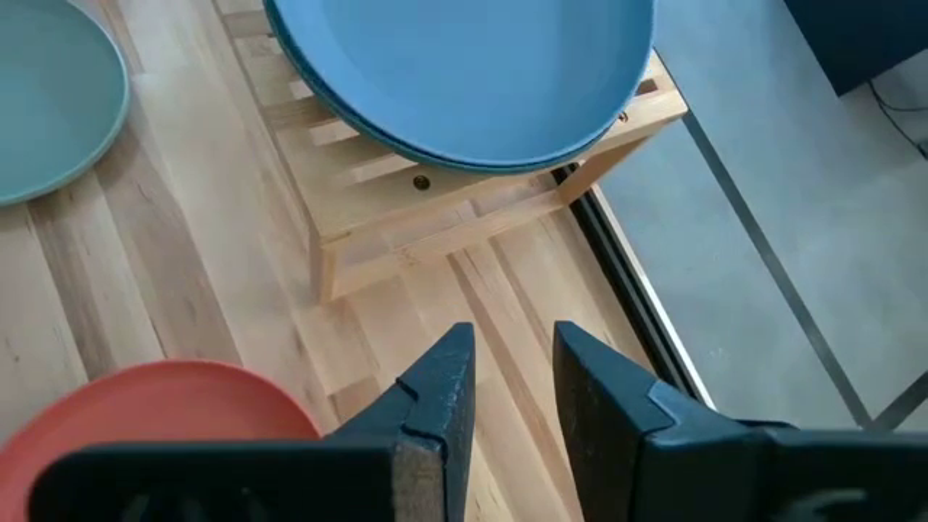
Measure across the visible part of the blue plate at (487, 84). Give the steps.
Actual span ≈ 16.2 cm
Edges: (311, 86), (635, 86)
Span in the image = 635 - 311 = 324 px
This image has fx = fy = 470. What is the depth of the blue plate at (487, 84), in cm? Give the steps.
Depth = focal length × actual span / span in the image = 470 × 16.2 / 324 = 23.5 cm
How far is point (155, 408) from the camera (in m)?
0.307
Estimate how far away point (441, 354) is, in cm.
8.6
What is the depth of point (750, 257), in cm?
171.8
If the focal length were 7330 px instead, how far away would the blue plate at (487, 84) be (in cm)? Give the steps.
Depth = focal length × actual span / span in the image = 7330 × 16.2 / 324 = 366.5 cm
